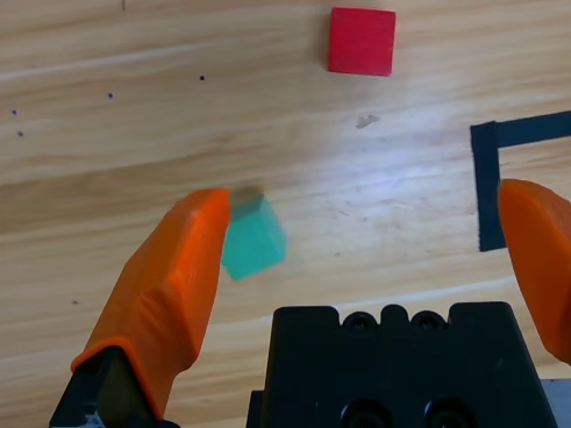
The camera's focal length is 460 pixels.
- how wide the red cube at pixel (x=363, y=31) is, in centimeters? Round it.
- It's about 4 cm across.
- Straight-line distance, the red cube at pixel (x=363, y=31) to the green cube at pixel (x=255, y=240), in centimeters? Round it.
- ~15 cm
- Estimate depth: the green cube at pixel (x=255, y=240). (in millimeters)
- Around 311 mm.
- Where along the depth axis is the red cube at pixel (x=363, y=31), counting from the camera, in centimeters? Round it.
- I'd estimate 28 cm.
